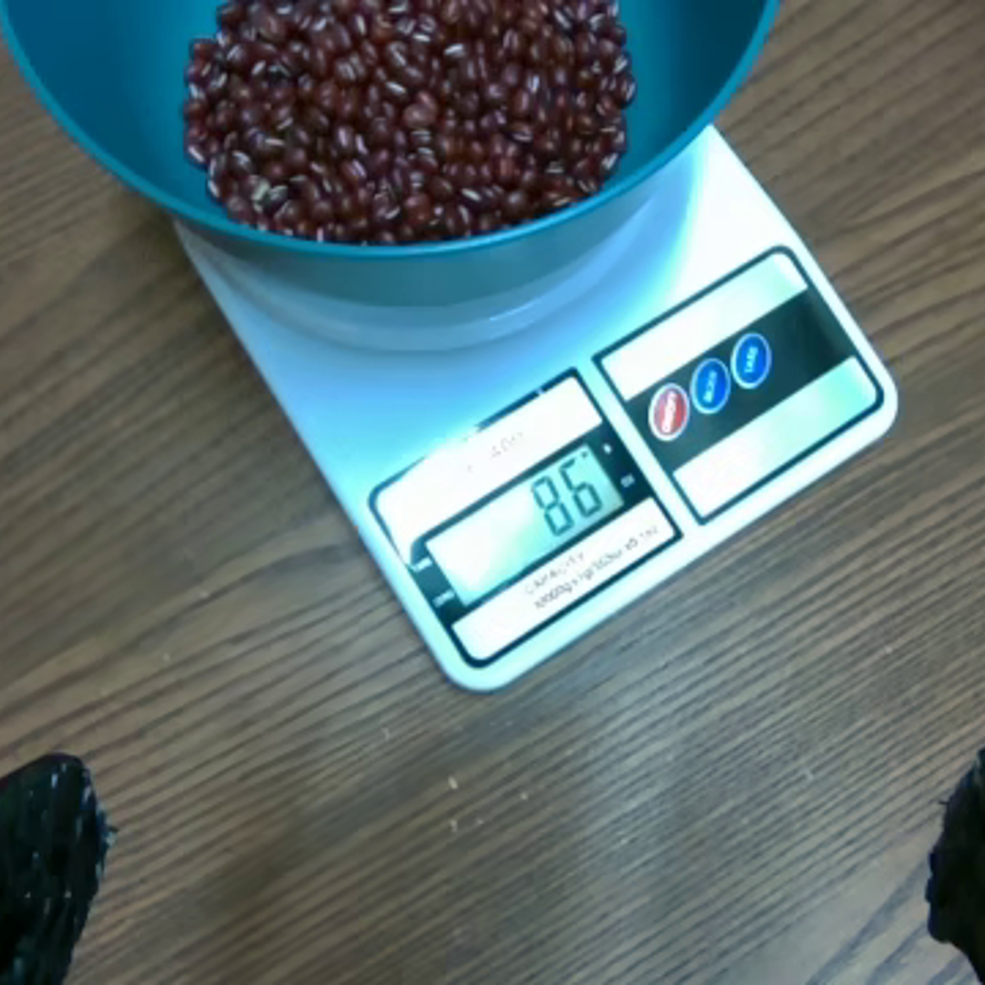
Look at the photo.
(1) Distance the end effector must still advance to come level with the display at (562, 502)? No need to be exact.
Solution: ~14 cm
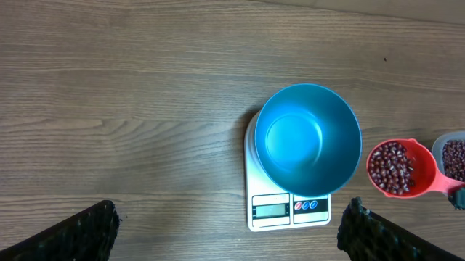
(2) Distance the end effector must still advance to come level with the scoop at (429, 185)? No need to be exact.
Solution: ~17 cm
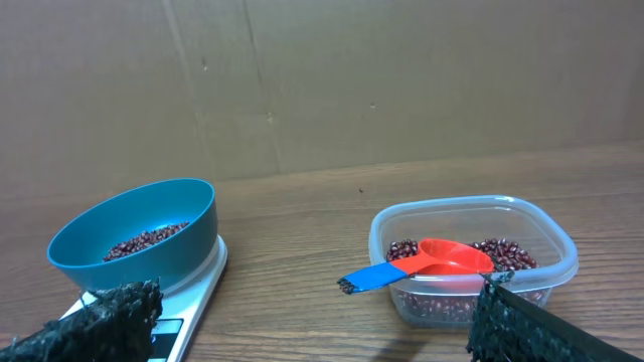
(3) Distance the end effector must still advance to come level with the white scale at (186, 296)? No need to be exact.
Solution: ~19 cm
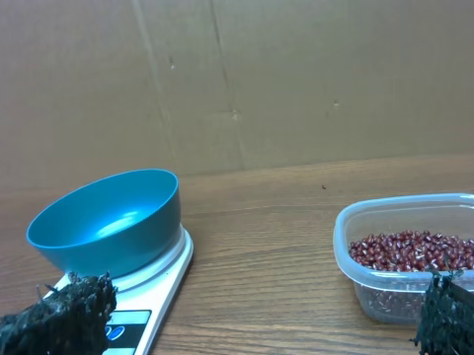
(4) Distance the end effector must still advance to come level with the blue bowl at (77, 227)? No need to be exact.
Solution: ~27 cm
